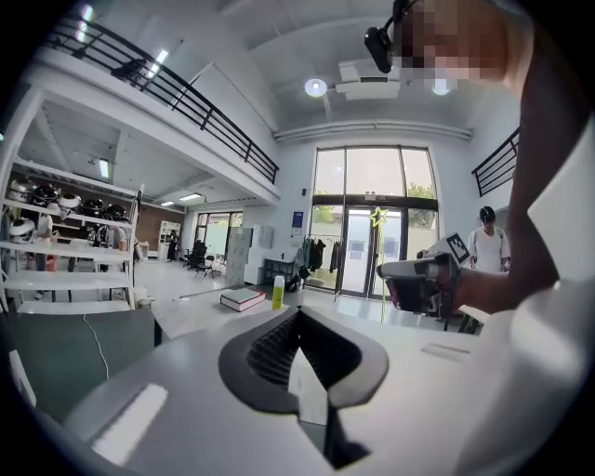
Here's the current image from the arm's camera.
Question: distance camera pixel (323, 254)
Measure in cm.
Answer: 382.9 centimeters

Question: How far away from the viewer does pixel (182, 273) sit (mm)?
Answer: 4004 millimeters

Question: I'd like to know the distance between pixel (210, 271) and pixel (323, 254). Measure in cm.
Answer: 421.7 centimeters

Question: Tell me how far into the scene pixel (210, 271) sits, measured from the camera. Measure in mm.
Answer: 4762 millimeters

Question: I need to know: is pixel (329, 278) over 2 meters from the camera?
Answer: yep

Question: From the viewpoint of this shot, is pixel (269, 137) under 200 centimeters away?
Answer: nope

